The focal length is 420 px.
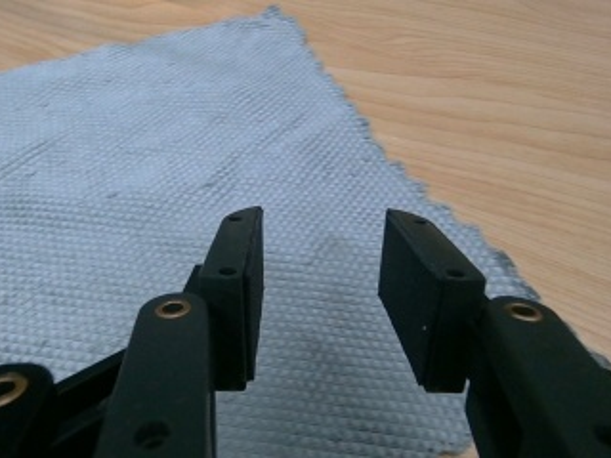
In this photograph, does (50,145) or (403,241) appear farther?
(50,145)

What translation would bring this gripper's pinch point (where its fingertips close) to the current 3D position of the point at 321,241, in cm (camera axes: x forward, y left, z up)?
(3.5, -0.1, 0.2)

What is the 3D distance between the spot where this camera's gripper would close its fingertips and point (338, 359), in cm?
3.6

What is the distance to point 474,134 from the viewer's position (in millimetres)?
187

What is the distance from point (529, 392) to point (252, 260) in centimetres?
5.1

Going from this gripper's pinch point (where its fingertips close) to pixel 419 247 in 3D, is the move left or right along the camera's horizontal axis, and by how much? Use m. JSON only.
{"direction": "right", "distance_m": 0.018}

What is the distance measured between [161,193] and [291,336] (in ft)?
0.25

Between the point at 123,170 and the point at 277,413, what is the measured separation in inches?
4.45

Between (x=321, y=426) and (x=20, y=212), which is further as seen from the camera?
(x=20, y=212)

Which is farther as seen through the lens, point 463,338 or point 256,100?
point 256,100

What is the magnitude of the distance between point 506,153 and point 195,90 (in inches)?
5.73

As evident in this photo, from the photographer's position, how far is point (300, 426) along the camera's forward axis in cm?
11.5

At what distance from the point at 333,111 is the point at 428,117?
44 mm

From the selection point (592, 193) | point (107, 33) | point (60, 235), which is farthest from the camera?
point (107, 33)

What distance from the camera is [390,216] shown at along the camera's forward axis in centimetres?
9.8

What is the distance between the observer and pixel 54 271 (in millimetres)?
138

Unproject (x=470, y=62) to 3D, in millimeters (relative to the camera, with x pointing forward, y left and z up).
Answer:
(221, -87, 88)

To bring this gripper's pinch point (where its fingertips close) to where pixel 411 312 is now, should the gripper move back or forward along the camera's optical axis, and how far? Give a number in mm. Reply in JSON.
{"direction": "back", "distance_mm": 29}

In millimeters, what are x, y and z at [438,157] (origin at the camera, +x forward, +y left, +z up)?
(178, -56, 30)

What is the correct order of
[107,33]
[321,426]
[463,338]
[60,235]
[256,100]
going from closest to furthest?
[463,338], [321,426], [60,235], [256,100], [107,33]

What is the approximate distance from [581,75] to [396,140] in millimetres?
113

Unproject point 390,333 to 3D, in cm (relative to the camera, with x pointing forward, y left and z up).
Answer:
(13.0, -2.6, -3.2)

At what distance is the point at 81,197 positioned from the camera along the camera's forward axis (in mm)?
157

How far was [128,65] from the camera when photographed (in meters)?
0.21

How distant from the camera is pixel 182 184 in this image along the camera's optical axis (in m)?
0.16

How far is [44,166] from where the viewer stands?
167mm

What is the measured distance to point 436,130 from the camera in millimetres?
188
